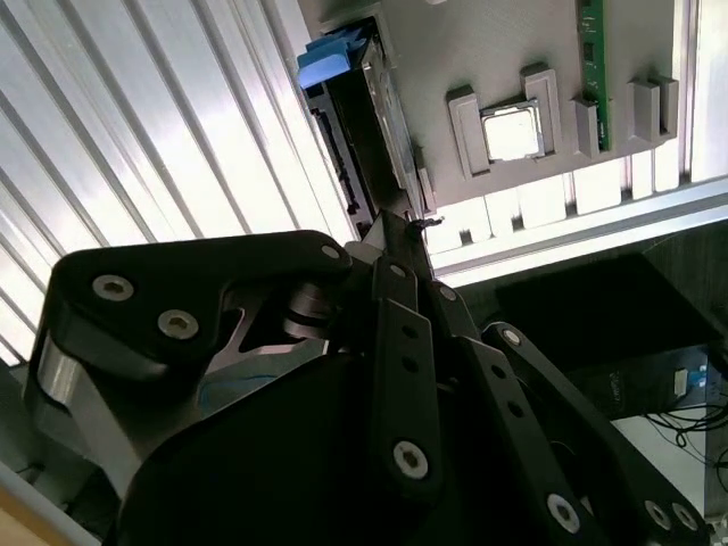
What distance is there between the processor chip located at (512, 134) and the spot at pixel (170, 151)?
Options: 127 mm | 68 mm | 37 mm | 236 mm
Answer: 236 mm
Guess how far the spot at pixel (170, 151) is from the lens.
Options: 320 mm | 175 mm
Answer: 320 mm
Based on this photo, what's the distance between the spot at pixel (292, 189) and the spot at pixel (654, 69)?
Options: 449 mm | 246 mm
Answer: 246 mm
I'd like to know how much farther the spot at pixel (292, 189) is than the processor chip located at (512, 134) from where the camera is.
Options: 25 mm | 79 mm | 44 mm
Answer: 44 mm
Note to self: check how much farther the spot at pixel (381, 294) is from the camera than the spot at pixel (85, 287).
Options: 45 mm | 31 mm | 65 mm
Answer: 31 mm
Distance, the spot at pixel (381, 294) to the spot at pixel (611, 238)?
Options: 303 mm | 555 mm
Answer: 303 mm
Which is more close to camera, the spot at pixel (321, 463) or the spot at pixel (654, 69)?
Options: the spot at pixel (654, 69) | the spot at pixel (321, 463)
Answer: the spot at pixel (321, 463)
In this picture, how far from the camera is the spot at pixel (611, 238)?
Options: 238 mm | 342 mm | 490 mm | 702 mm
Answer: 342 mm
